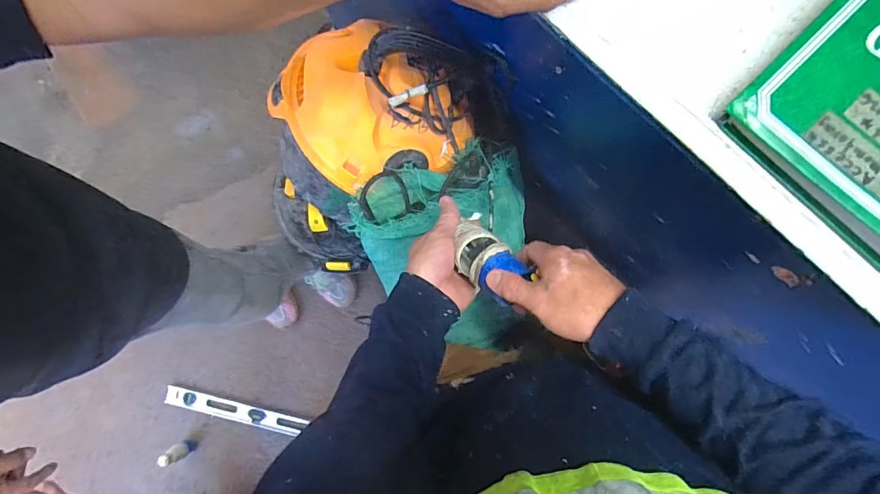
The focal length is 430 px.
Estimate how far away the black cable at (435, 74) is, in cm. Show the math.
Endpoints: (361, 56), (471, 114)
Physical size ≈ 17.3 cm
Apparent size = √((471 - 361)² + (114 - 56)²) = 124 px
Depth = focal length · physical size / apparent size = 430 · 17.3 / 124 = 60.0 cm
